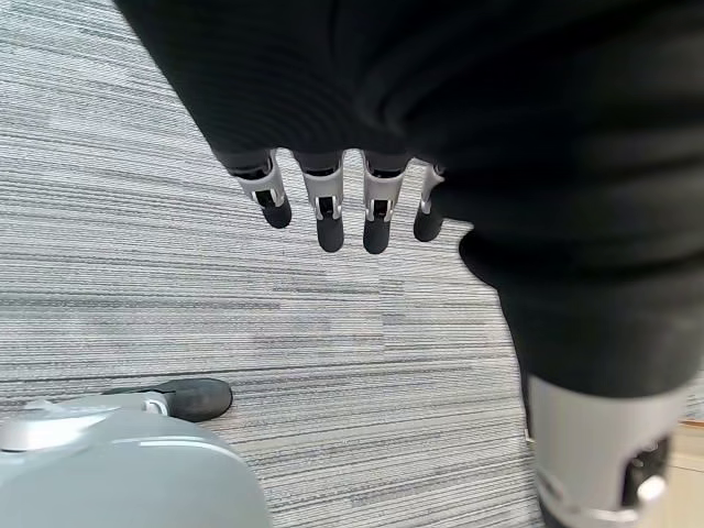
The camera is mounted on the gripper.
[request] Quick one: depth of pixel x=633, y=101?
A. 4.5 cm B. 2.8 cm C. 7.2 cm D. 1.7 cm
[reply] A
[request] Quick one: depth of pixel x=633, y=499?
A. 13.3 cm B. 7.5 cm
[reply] B
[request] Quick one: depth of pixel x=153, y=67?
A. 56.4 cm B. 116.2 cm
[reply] A
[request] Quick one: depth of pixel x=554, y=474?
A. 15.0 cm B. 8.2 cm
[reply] B
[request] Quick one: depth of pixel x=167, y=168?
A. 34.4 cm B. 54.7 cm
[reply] B
